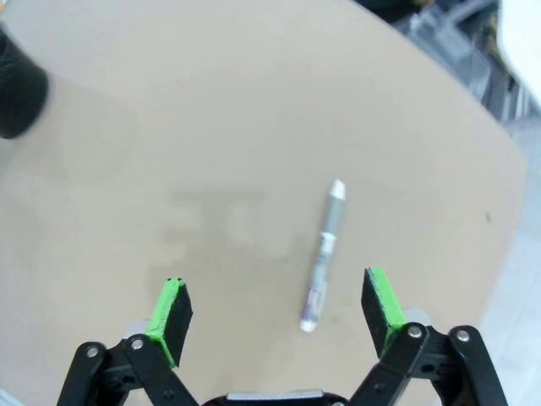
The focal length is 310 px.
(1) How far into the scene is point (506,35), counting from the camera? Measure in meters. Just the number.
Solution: 0.386
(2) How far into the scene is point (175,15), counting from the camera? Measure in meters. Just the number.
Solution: 0.255
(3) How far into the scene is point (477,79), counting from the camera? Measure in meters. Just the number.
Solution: 1.332
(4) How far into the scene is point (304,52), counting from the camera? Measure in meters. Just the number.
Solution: 0.284
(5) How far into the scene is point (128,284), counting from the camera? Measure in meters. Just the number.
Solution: 0.245
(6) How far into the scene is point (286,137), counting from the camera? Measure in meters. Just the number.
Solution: 0.278
